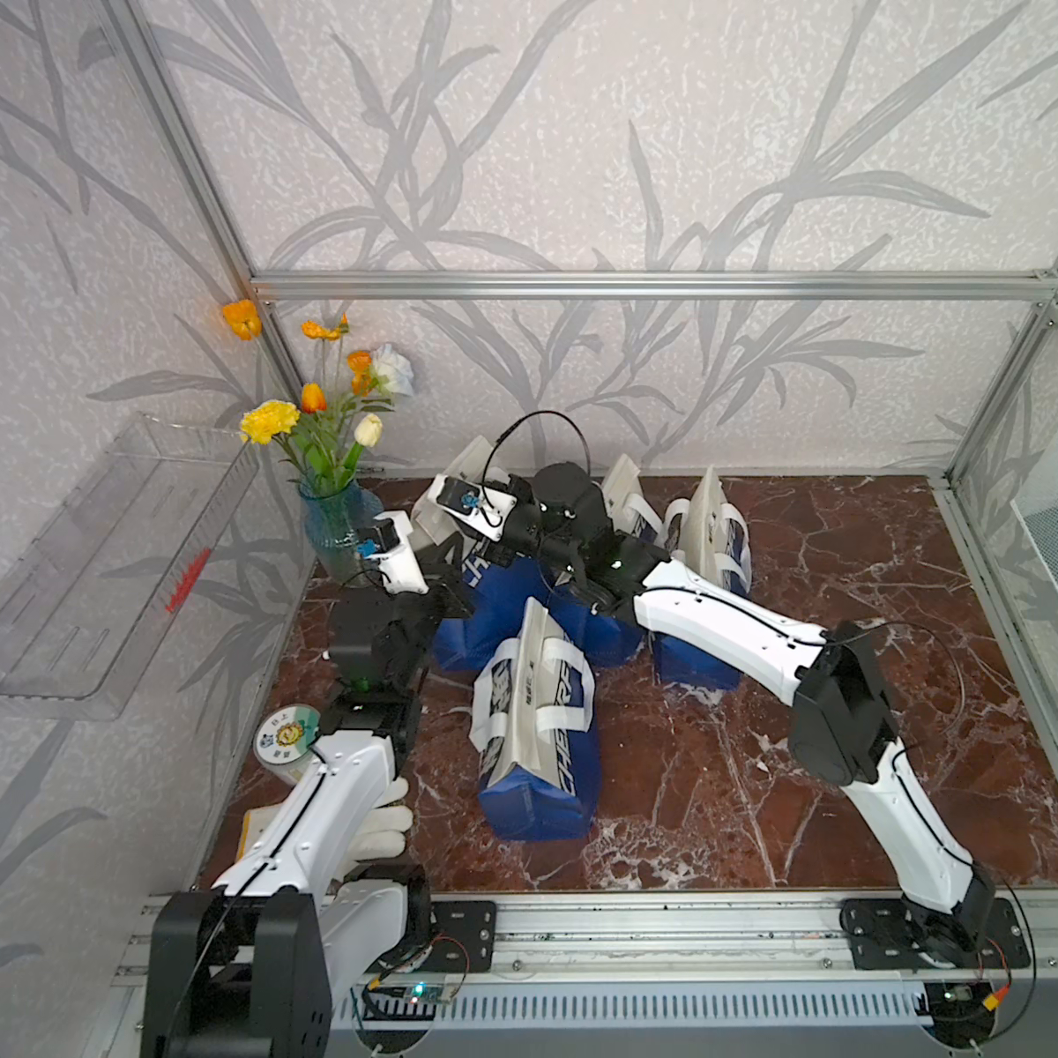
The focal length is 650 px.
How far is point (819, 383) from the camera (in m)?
1.134
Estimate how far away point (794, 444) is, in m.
1.232
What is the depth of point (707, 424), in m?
1.196
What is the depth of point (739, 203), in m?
0.899
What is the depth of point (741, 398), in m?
1.155
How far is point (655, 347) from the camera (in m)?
1.074
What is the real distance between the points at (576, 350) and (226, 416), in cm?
53.2
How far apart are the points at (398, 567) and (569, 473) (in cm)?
20.9
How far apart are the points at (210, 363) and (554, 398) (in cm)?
51.7
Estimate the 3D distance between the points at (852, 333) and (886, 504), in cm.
32.3
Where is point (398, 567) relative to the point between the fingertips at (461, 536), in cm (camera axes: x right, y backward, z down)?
-4.1, 10.4, 3.2
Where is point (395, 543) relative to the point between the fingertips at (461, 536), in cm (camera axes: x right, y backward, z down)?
-4.3, 11.0, 0.6
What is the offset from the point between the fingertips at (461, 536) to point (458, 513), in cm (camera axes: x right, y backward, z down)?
2.7, 12.6, -2.5
